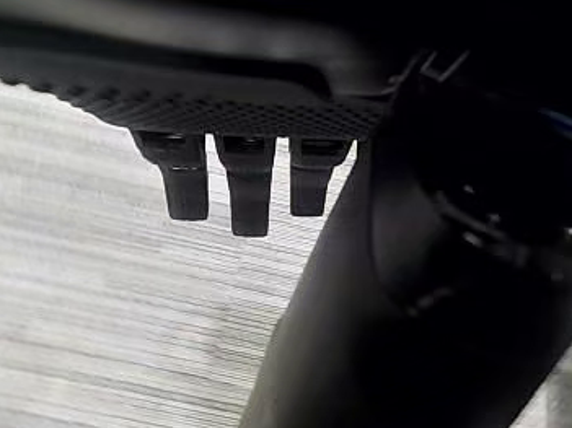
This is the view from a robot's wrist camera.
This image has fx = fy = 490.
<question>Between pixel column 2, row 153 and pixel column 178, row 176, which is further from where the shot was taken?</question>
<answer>pixel column 2, row 153</answer>
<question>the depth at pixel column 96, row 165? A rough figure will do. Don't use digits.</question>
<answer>sixty-nine centimetres</answer>
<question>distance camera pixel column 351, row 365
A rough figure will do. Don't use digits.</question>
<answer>nine centimetres</answer>
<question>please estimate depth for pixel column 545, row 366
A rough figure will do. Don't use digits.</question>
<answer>eight centimetres</answer>
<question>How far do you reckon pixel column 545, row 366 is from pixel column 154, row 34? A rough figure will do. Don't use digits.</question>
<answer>eight centimetres</answer>
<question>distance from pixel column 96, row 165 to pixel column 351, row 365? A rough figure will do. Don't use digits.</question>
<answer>sixty-seven centimetres</answer>
